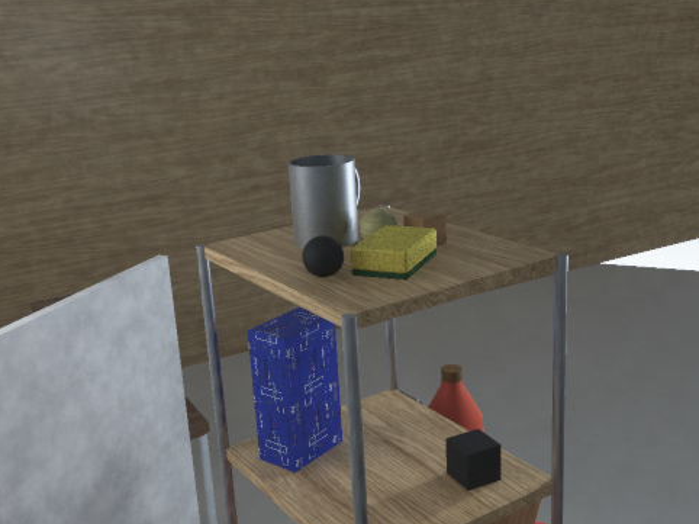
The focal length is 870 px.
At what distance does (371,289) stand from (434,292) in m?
0.061

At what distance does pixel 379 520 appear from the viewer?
94.8 cm

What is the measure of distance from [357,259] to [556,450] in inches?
12.89

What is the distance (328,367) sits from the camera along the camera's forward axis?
1.073 metres

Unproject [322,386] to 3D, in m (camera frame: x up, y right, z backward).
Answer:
(-0.153, -0.033, -1.069)

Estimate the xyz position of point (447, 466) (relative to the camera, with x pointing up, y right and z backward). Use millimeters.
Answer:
(-241, 115, -1028)

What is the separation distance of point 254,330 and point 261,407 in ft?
0.321

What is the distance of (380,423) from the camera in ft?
3.809

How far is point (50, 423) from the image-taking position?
1.355 meters

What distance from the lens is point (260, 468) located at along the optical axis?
3.500ft

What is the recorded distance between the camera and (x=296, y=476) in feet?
3.422

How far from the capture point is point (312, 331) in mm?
1038

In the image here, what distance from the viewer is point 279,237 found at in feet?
3.465

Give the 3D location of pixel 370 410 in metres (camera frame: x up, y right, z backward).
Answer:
(-0.204, 0.029, -1.199)

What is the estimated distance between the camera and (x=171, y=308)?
1620 millimetres
